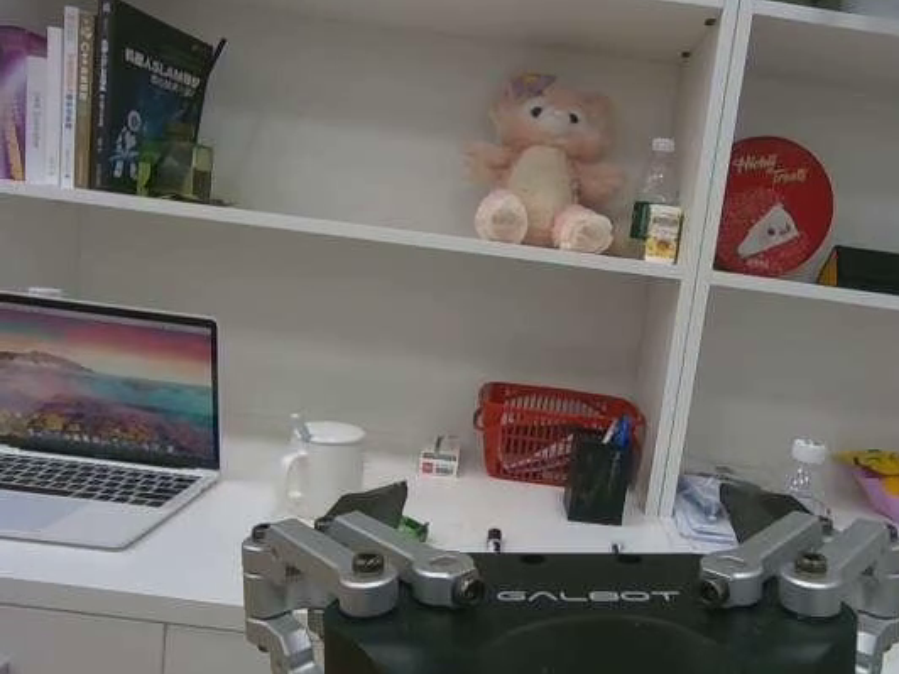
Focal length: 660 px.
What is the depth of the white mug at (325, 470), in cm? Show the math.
Actual span ≈ 9.1 cm
Edge pixels: (283, 470), (362, 470)
Span in pixels = 362 - 283 = 79 px
Depth = focal length × actual span / span in pixels = 660 × 9.1 / 79 = 76.0 cm
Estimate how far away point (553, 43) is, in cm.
104.2
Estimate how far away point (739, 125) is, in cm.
108.8
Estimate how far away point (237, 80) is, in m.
1.075
